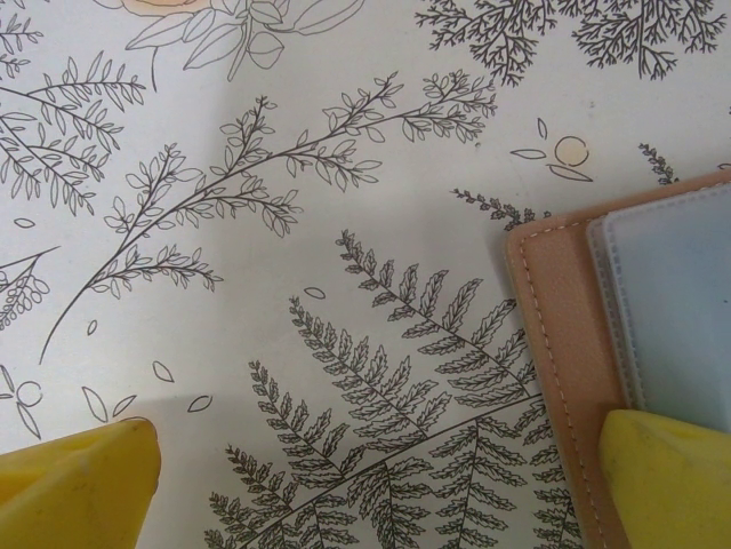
Exercise: find the lateral displacement from the fingertips to the card holder seen at x=660, y=252. Right: 2.2 inches
Compute the distance along the gripper's forward axis from the finger tips to the card holder seen at x=660, y=252. 0.5 inches
Check the wrist cam and decide if the hand goes up or down to aim at the card holder seen at x=660, y=252. Up
